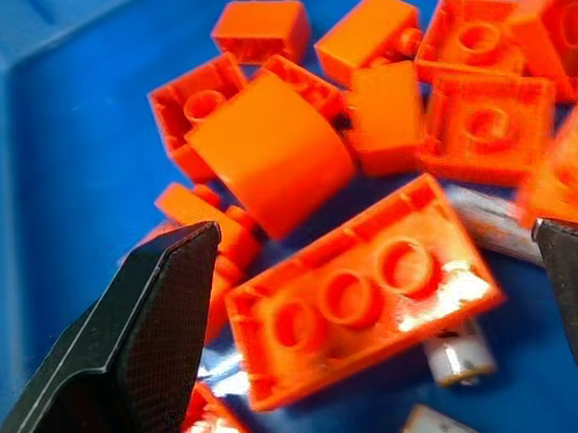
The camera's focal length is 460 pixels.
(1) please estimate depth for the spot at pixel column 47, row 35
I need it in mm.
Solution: 222 mm.
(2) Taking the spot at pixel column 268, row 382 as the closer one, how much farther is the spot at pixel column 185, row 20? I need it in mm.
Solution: 94 mm.
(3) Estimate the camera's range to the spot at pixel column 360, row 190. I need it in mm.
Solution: 142 mm.
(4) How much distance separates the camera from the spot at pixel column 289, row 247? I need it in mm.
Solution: 139 mm.
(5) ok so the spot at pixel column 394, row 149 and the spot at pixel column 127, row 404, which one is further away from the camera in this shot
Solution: The spot at pixel column 394, row 149.
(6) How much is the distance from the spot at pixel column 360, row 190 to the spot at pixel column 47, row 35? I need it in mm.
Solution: 178 mm.
